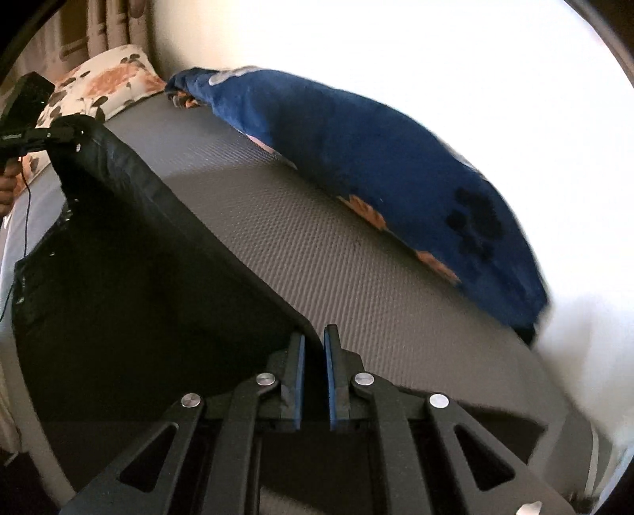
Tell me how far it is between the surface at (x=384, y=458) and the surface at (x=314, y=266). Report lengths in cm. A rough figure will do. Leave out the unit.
22
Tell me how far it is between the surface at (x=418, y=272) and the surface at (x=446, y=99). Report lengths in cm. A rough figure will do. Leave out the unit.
22
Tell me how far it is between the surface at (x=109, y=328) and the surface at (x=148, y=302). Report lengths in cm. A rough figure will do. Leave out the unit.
5
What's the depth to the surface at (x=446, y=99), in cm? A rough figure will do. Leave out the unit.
20
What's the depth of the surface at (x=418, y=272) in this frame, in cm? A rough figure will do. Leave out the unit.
27
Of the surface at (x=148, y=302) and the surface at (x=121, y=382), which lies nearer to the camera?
surface at (x=121, y=382)
